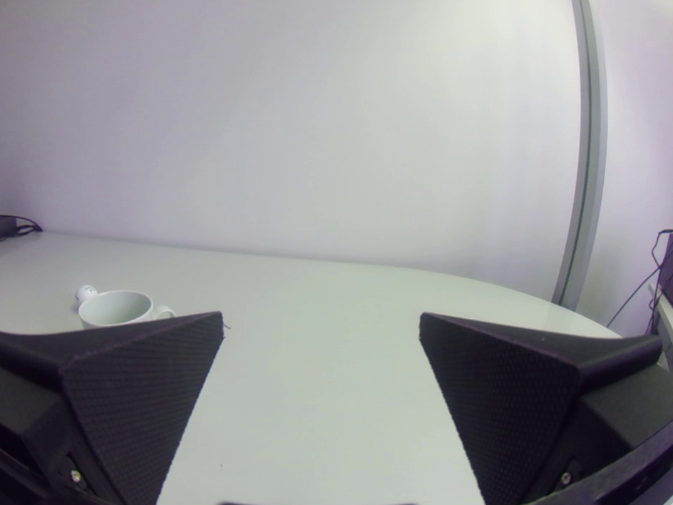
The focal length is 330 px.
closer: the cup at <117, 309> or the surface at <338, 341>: The cup at <117, 309>
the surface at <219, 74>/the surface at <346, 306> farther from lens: The surface at <219, 74>
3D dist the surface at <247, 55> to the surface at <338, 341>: 662mm
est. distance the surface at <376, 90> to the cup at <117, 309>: 678mm
